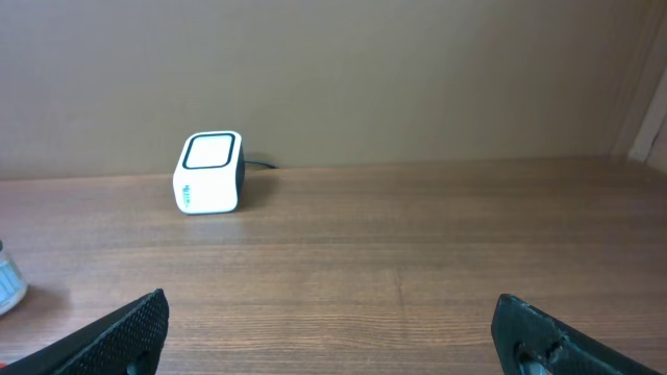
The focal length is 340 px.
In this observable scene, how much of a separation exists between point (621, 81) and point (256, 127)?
0.626 m

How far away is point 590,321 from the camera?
300 mm

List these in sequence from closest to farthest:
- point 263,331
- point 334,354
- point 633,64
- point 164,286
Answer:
point 334,354
point 263,331
point 164,286
point 633,64

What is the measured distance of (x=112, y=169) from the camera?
63.5 centimetres

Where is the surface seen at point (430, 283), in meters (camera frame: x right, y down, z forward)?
(0.105, 0.101, 0.350)

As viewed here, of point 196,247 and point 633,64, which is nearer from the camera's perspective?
point 196,247

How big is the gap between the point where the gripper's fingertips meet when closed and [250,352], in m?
0.229

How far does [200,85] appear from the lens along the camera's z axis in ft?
1.856

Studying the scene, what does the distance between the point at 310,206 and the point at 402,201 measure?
0.454 feet

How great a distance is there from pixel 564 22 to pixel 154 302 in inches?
26.05

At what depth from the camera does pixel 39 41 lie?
530 millimetres

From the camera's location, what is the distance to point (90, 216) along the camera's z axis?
507 mm

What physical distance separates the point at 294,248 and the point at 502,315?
1.111 feet

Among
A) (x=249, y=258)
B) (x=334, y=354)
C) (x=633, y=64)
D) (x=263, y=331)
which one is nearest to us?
(x=334, y=354)

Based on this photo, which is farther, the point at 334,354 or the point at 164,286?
the point at 164,286

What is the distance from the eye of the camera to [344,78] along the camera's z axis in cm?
56.1

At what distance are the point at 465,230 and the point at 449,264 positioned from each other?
0.075 meters

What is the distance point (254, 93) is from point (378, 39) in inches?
8.71

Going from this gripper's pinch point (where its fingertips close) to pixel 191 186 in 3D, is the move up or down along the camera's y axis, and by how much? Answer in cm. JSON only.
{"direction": "up", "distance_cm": 3.4}

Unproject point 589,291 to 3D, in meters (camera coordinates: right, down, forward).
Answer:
(0.256, 0.104, 0.331)

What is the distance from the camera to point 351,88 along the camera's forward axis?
0.568 meters

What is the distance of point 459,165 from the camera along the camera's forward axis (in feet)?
2.004

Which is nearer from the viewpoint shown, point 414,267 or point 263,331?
point 263,331

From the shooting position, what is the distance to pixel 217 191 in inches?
18.89

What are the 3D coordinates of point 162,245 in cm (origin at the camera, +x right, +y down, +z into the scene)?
(-21.5, 7.5, 43.0)

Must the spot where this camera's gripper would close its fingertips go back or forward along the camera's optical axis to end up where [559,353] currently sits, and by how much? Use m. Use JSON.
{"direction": "back", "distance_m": 0.027}

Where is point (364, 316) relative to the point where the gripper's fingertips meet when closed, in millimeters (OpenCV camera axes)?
(32, 87, 222)
